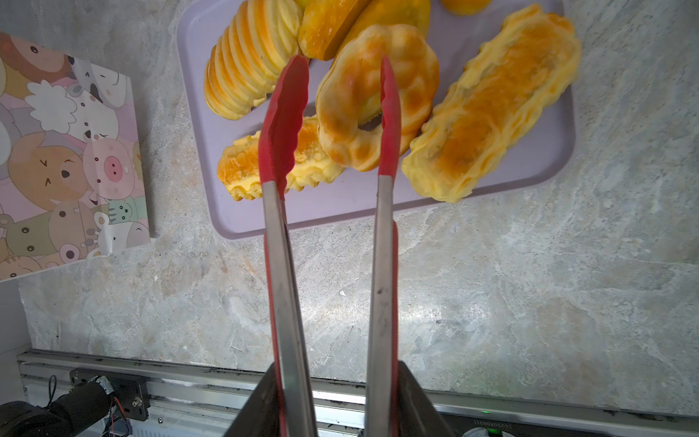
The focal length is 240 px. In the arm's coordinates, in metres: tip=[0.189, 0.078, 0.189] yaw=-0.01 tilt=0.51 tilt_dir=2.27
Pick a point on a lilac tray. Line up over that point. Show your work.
Lilac tray: pixel (340, 201)
Spot straight below the gripper: (333, 376)
Error right in the picture ≈ -0.056 m (measured in the arm's xy plane; from this camera angle, the point appears right of the landing spot)
Error up in the picture ≈ 0.070 m
Picture right, in the arm's axes = (cos(yaw), sin(yaw)) = (cos(-0.01), sin(-0.01)) = (1.000, -0.010)
Picture up, in the arm's axes = (-sin(yaw), cos(yaw)) = (0.010, 1.000)
Move = error right × picture right + error up × picture up = -0.056 × (1.000, -0.010) + 0.070 × (0.010, 1.000) = (-0.055, 0.071) m
New position = tip + move = (0.189, 0.078) + (-0.055, 0.071) = (0.134, 0.149) m
Length of the move = √((-0.055)² + 0.071²) = 0.090 m
Lined up already (within 0.02 m)? 0.090 ≥ 0.02, so no
